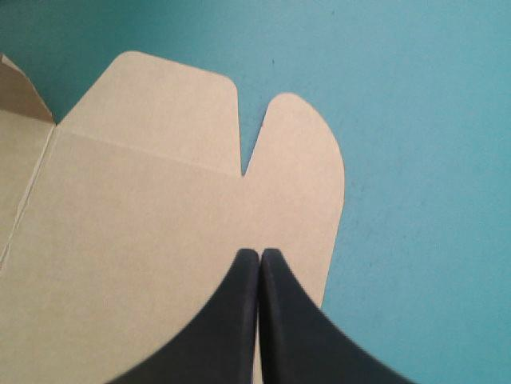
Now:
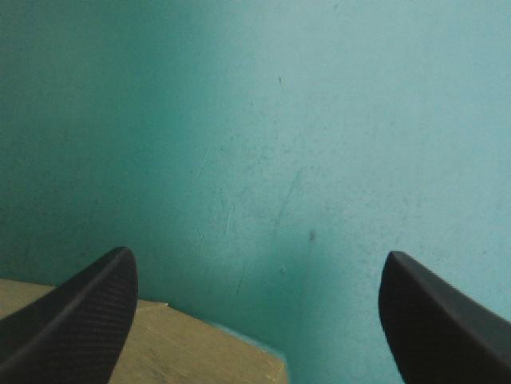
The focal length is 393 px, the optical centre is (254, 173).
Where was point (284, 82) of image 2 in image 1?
[274, 65]
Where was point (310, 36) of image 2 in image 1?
[303, 32]
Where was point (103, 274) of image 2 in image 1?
on the gripper
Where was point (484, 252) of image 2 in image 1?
[405, 238]
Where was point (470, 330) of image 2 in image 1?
on the gripper
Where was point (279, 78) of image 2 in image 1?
[270, 60]
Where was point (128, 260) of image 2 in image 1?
on the gripper
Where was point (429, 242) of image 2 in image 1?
[364, 222]
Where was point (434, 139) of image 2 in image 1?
[386, 141]
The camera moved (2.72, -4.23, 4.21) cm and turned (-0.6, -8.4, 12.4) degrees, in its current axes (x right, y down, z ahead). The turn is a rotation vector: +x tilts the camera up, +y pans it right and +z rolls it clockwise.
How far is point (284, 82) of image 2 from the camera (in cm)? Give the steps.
Same point in image 1: (274, 65)
Lens distortion: small
Without the rotation = (274, 65) rotated by (0.6, 8.4, -12.4) degrees = (308, 51)
Parallax in y = 51 - 82 = -31 px
Pixels from centre = 51 - 173 = -122 px
Depth = (focal length × move down - pixels from centre × move ahead) / parallax = (393 × (-4.23) - (-122) × 4.21) / (-31) = (-1662.39 - (-513.62)) / (-31) = -1148.77 / (-31) = 37.1 cm
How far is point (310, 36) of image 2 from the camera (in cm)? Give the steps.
Same point in image 1: (303, 32)
Lens distortion: small
Without the rotation = (303, 32) rotated by (0.6, 8.4, -12.4) degrees = (330, 10)
Parallax in y = 10 - 36 = -26 px
Pixels from centre = 10 - 173 = -163 px
Depth = (focal length × move down - pixels from centre × move ahead) / parallax = (393 × (-4.23) - (-163) × 4.21) / (-26) = (-1662.39 - (-686.23)) / (-26) = -976.16 / (-26) = 37.5 cm
